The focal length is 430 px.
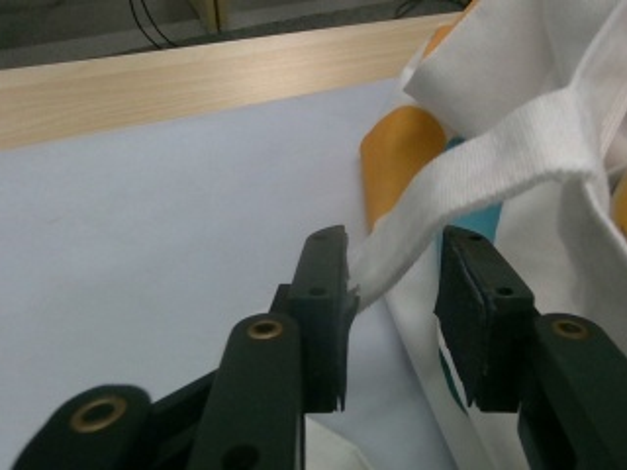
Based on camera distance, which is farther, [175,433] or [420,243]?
[420,243]

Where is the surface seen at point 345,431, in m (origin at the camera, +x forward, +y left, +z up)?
(0.183, -0.014, -0.085)

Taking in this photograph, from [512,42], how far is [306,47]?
23.1 centimetres

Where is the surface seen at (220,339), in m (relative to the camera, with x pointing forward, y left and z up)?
(0.200, 0.042, -0.048)

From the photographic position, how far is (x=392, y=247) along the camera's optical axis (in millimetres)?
91

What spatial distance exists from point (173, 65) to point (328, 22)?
1350 mm

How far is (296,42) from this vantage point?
0.363 m

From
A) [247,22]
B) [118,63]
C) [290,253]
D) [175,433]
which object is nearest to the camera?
[175,433]

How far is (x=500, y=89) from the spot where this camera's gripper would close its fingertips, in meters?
0.103

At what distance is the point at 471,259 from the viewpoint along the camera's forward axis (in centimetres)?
8.7

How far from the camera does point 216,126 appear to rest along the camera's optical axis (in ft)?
0.893

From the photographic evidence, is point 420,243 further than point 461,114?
No

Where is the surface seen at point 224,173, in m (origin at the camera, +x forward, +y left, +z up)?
(0.252, 0.051, 0.036)

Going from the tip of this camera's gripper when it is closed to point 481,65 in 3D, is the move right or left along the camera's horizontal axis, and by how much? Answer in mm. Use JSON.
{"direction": "right", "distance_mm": 48}

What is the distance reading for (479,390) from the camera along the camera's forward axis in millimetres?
78

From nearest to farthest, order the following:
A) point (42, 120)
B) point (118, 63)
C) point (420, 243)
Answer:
1. point (420, 243)
2. point (42, 120)
3. point (118, 63)

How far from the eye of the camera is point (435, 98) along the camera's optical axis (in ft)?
0.600

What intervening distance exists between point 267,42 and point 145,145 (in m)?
0.159

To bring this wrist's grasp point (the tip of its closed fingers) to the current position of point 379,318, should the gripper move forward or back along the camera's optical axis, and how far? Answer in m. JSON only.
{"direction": "forward", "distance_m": 0.099}

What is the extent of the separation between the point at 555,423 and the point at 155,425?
6.1 centimetres

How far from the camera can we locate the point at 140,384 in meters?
0.188

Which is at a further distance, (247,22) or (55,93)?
(247,22)

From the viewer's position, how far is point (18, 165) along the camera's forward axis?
24.4 cm

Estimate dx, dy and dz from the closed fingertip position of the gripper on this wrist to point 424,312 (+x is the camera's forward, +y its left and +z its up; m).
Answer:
(0.074, -0.029, -0.027)

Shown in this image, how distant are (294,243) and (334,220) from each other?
0.088ft

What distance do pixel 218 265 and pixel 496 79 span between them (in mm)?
155

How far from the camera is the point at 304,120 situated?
282mm
